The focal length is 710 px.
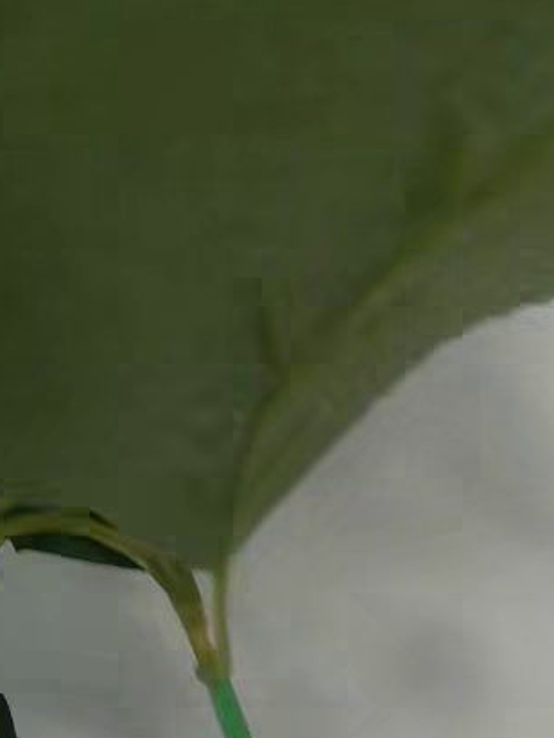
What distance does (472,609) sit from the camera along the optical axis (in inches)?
5.40

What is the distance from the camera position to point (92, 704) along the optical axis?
0.147m

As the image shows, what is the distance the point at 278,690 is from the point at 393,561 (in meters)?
0.035

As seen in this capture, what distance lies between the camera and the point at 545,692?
0.438 ft

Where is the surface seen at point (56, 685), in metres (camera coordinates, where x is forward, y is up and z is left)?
(0.149, -0.066, 0.046)

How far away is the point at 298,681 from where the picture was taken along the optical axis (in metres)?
0.141

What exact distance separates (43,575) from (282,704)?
56mm

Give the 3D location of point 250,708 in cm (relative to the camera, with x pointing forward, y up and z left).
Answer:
(14.3, -6.9, 0.5)

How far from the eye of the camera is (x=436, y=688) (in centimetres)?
13.7

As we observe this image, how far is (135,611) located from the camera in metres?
0.146

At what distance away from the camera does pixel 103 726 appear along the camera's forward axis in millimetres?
147

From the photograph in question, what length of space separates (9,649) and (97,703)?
0.022 meters

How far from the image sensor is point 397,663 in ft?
0.452

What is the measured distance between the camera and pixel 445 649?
13.7 centimetres

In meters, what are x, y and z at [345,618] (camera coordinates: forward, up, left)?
(0.140, -0.050, -0.014)

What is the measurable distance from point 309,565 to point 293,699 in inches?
1.06
